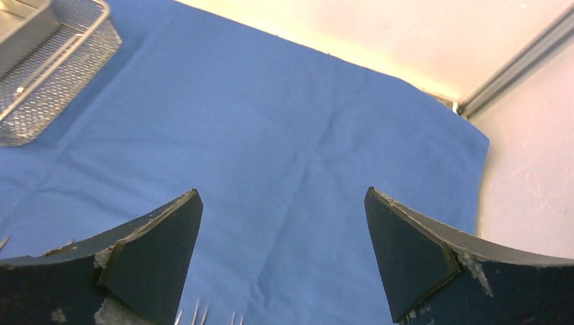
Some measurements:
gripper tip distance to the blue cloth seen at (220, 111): 13 inches
